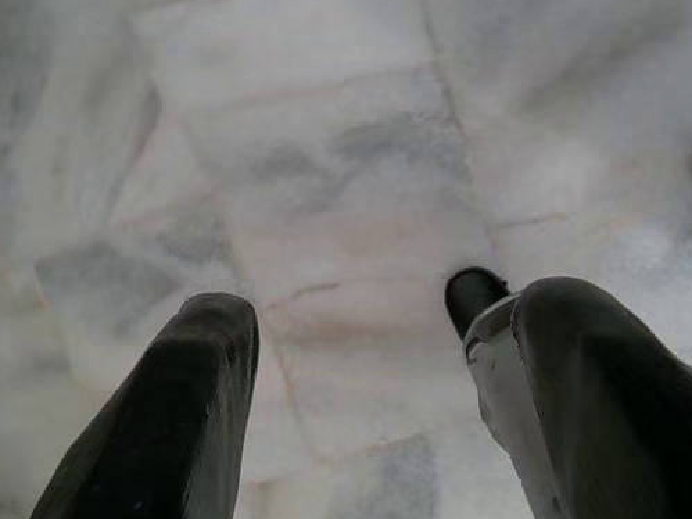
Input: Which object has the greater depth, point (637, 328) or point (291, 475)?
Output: point (291, 475)
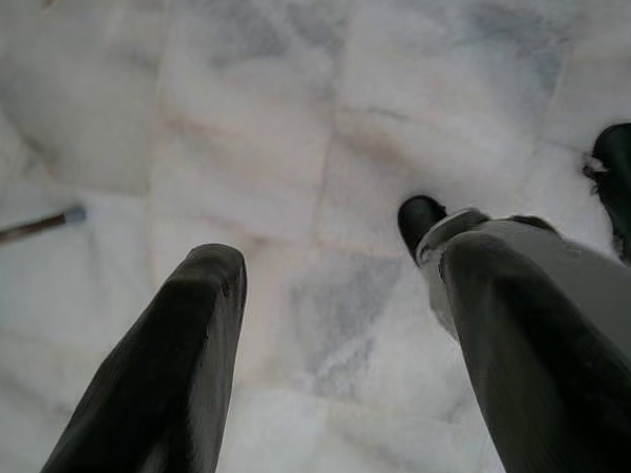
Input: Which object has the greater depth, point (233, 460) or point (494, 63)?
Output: point (233, 460)
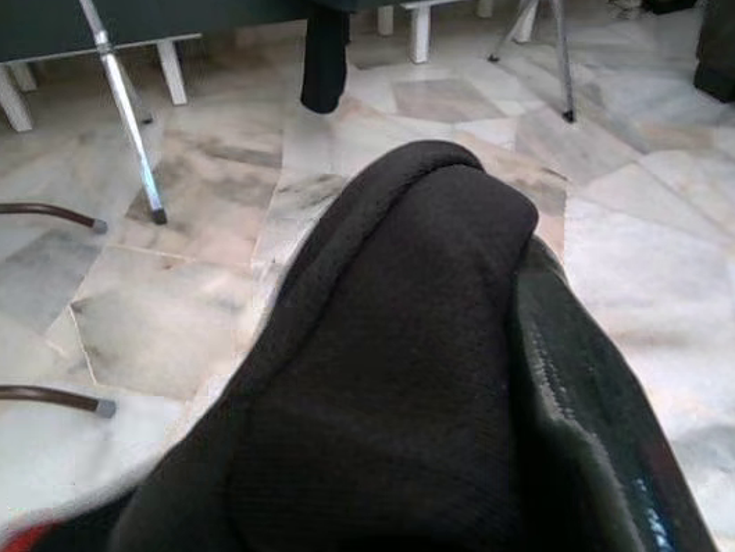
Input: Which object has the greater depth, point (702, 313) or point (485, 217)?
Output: point (702, 313)
